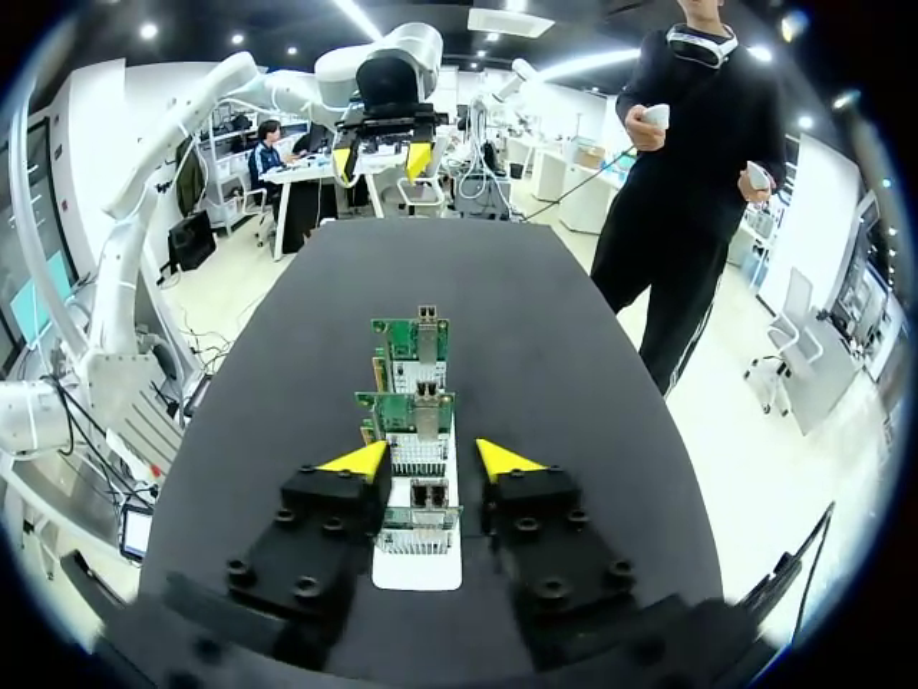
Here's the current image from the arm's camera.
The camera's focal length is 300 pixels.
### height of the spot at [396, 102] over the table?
Approx. 32.2 centimetres.

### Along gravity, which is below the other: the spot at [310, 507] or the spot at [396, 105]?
The spot at [310, 507].

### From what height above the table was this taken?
Approx. 30.2 centimetres.

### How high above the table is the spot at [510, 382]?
Approx. 0.0 centimetres.

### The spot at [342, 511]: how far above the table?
Approx. 21.1 centimetres.

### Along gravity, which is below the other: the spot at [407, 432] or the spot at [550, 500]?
The spot at [407, 432].

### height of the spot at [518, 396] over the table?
Approx. 0.0 centimetres.

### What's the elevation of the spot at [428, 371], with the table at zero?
Approx. 9.6 centimetres.

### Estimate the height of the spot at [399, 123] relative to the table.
Approx. 29.4 centimetres.

